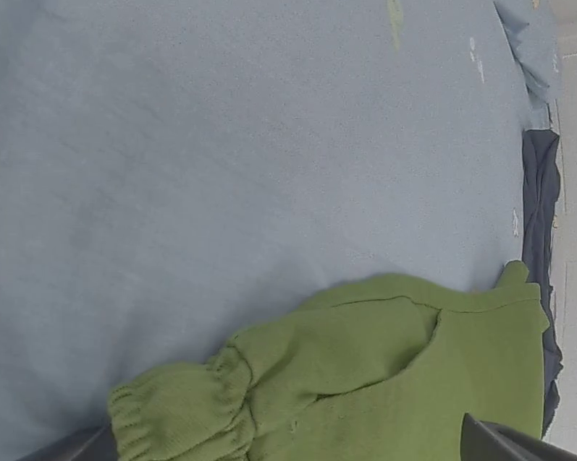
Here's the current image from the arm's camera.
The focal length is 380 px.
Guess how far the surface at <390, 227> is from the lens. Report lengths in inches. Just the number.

6.6

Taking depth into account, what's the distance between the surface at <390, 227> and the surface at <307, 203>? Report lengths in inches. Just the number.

2.4

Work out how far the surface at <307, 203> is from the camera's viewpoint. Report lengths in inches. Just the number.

4.9

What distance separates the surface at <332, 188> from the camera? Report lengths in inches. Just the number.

5.3

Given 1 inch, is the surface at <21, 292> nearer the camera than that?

No.

